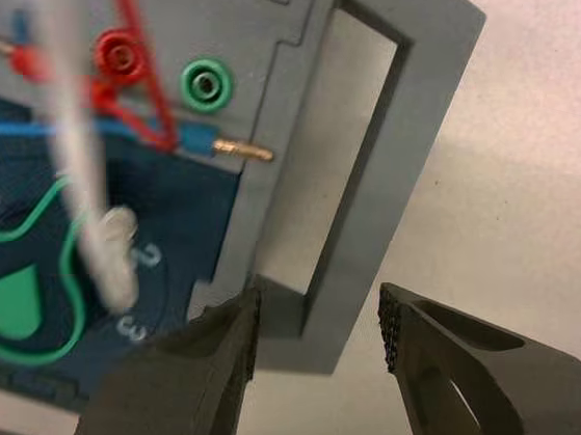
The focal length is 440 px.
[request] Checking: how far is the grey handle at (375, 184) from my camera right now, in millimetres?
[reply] 123 mm
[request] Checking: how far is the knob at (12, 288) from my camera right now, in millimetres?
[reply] 120 mm
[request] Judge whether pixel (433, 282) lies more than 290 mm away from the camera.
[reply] No
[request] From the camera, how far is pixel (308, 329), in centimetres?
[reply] 14.1 cm
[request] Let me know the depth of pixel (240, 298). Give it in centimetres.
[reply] 12.4 cm
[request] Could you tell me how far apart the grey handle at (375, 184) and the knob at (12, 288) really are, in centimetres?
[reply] 10.3 cm
